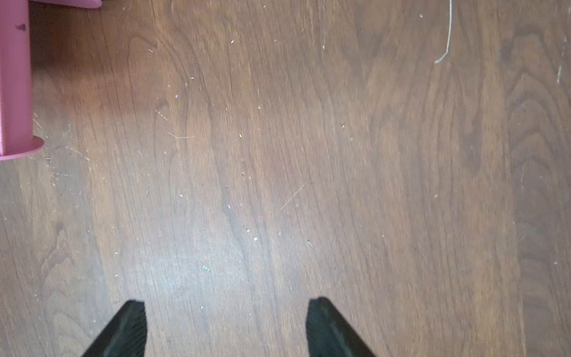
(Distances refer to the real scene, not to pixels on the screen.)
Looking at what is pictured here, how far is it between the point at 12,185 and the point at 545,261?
0.399 m

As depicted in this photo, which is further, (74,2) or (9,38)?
(74,2)

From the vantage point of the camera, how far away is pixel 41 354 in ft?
0.795

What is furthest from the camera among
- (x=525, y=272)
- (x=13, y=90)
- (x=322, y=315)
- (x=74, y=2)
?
(x=525, y=272)

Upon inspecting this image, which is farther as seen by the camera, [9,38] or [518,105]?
[518,105]

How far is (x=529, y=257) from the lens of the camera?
23.5 centimetres

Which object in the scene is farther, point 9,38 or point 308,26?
point 308,26

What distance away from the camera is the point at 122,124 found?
8.15 inches

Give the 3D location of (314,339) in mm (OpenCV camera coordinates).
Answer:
(8, 47, 101)

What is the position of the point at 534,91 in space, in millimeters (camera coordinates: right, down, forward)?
(152, -53, 213)

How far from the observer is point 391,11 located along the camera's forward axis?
19.9cm

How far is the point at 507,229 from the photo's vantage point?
0.757 ft

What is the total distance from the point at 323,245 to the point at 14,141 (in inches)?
7.95

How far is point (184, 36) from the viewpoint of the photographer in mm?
197

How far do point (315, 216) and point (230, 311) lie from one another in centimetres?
9.8

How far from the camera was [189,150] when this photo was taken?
213mm

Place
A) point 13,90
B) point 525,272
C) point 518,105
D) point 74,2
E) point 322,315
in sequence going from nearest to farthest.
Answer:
point 322,315, point 13,90, point 74,2, point 518,105, point 525,272

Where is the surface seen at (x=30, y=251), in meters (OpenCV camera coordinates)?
(-0.219, 0.060, 0.224)

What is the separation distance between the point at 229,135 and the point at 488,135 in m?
0.170

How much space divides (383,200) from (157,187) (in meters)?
0.165

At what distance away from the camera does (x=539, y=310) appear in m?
0.243

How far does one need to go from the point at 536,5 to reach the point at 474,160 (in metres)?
0.093

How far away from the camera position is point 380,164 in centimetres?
21.9
